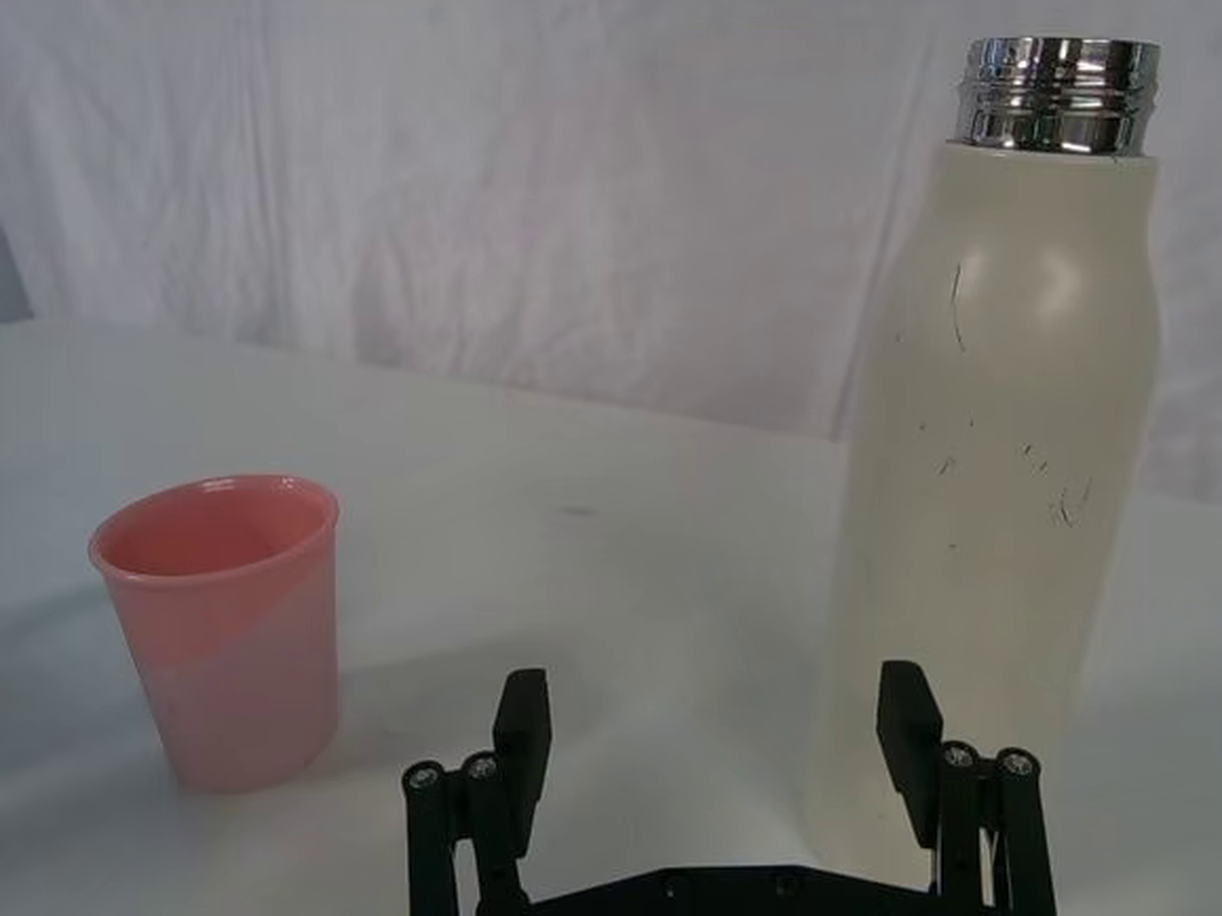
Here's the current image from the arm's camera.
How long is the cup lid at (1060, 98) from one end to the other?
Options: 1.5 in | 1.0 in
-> 1.5 in
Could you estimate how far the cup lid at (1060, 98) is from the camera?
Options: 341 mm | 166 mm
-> 166 mm
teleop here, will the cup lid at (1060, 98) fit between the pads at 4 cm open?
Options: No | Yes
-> Yes
